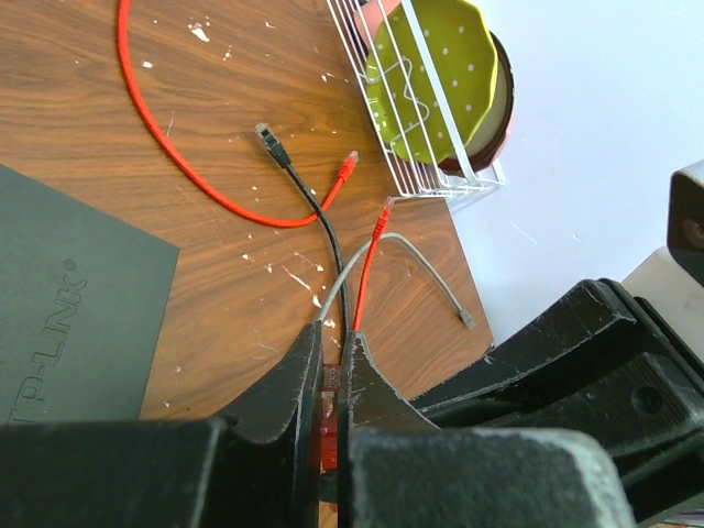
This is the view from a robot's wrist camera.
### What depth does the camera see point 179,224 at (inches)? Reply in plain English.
The distance between the lens and point 179,224 is 11.9 inches.

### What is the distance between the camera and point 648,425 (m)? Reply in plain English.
Point 648,425 appears at a camera distance of 0.121 metres.

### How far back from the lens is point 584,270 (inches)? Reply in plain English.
The camera is separated from point 584,270 by 28.0 inches.

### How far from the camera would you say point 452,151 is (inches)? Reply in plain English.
The camera sees point 452,151 at a depth of 20.2 inches.

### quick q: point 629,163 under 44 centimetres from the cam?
no

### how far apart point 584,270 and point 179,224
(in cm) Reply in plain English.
Point 584,270 and point 179,224 are 65.1 centimetres apart.

